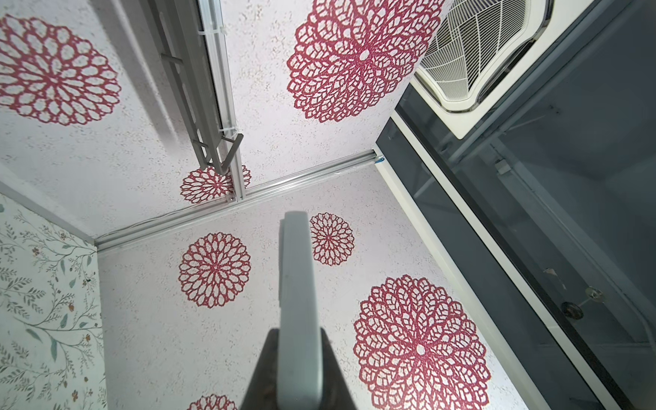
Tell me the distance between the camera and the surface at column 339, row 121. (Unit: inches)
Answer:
The depth is 29.3 inches.
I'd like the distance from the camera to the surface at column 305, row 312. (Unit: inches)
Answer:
2.9 inches or so.
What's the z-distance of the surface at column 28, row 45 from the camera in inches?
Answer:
Somewhere near 11.2 inches.
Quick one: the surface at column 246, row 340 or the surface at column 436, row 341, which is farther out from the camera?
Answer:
The surface at column 436, row 341.
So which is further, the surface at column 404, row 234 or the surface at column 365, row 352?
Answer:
The surface at column 404, row 234 lies farther out.
